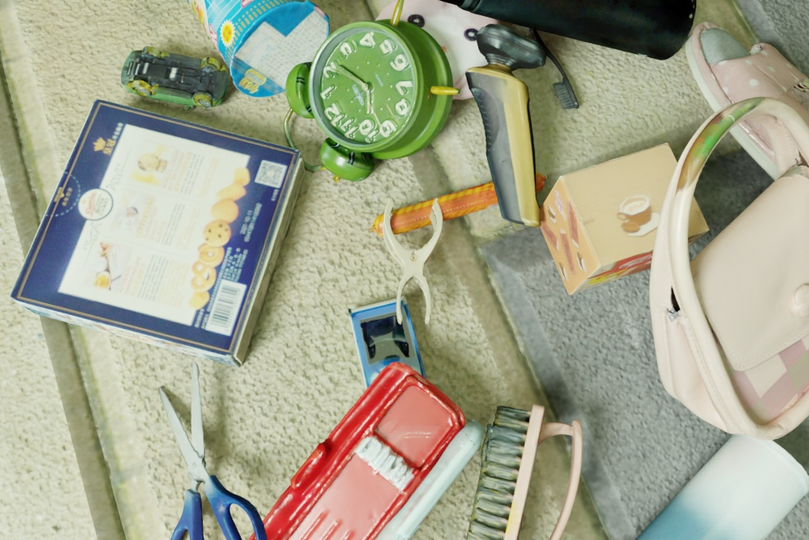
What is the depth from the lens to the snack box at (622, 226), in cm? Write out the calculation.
Edge pixels: (547, 248), (693, 198)
Actual size parallel to the image plane ≈ 12.4 cm
Size in pixels = sqrt((693 - 547)^2 + (248 - 198)^2) = 154 px
Focal length ≈ 730 px
Distance = focal length * actual size / size in pixels = 730 * 12.4 / 154 = 58.8 cm
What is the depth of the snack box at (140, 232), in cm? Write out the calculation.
Edge pixels: (50, 200), (276, 258)
Actual size parallel to the image plane ≈ 19.0 cm
Size in pixels = sqrt((276 - 50)^2 + (258 - 200)^2) = 233 px
Distance = focal length * actual size / size in pixels = 730 * 19.0 / 233 = 59.5 cm
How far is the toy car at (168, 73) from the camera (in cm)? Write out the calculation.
Edge pixels: (122, 67), (229, 86)
Actual size parallel to the image plane ≈ 9.5 cm
Size in pixels = sqrt((229 - 122)^2 + (86 - 67)^2) = 109 px
Distance = focal length * actual size / size in pixels = 730 * 9.5 / 109 = 63.6 cm
